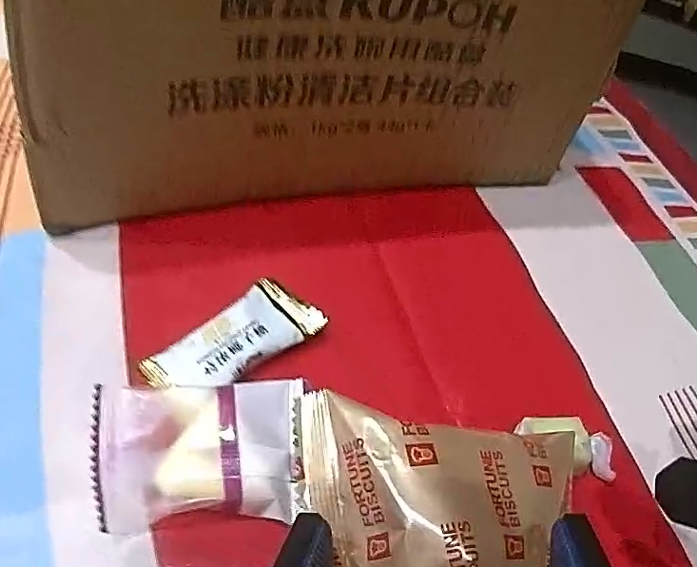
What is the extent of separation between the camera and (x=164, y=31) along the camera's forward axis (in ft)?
0.535

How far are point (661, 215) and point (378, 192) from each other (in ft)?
0.522

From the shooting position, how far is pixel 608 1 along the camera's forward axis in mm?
193

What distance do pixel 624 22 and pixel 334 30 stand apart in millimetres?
118

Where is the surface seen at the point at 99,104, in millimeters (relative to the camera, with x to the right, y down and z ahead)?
(-82, -60, 174)

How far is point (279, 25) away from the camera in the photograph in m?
0.174

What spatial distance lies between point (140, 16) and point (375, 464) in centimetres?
14.3

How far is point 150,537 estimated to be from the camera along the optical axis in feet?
0.462

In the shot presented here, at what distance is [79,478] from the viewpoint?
14.9 centimetres

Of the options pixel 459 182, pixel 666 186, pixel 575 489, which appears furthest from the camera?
pixel 666 186

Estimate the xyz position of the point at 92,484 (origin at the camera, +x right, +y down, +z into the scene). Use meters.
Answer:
(-0.075, 0.053, 0.149)

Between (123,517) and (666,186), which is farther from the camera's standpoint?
(666,186)

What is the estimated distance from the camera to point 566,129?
0.249m

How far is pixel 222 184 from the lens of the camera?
21.9 centimetres

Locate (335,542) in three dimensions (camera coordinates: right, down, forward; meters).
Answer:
(-0.004, 0.057, 0.122)

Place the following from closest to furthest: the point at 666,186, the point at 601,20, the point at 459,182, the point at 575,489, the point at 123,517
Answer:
the point at 123,517, the point at 575,489, the point at 601,20, the point at 459,182, the point at 666,186

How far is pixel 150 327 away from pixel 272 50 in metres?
0.098

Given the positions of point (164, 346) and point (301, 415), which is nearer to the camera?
point (301, 415)

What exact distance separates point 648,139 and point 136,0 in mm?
322

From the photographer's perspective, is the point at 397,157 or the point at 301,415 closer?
the point at 301,415

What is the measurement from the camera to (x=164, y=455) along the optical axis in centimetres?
14.8

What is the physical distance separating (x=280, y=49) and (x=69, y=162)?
0.081 meters

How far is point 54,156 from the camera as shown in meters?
0.182
